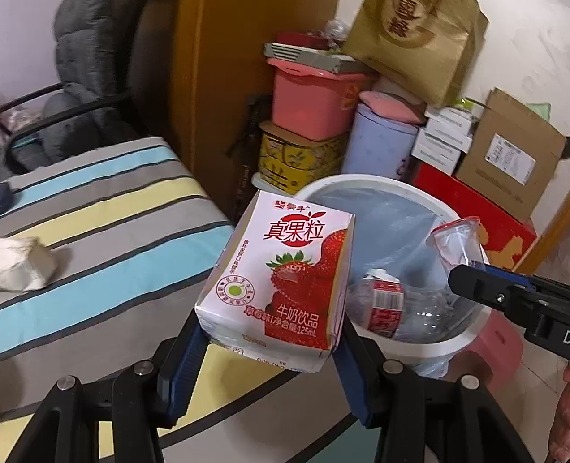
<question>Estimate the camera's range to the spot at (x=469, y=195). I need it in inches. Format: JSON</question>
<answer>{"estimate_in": 24}</answer>
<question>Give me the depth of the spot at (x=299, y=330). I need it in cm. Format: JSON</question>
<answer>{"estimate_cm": 9}</answer>
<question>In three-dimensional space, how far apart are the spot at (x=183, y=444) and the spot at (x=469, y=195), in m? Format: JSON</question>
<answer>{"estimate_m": 0.76}</answer>
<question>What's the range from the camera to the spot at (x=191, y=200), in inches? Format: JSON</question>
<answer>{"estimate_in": 11}</answer>
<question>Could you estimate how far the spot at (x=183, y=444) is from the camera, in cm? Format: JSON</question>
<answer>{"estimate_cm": 12}</answer>
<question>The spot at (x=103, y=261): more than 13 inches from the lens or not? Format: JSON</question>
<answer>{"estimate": false}</answer>
